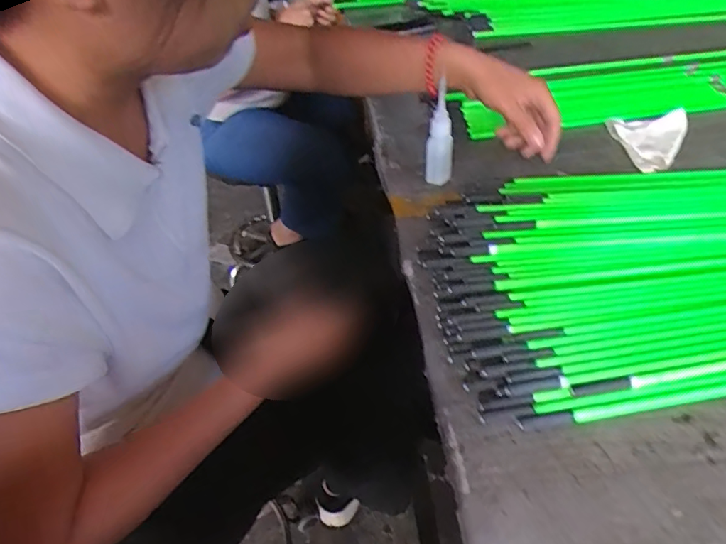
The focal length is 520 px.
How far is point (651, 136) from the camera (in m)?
0.64
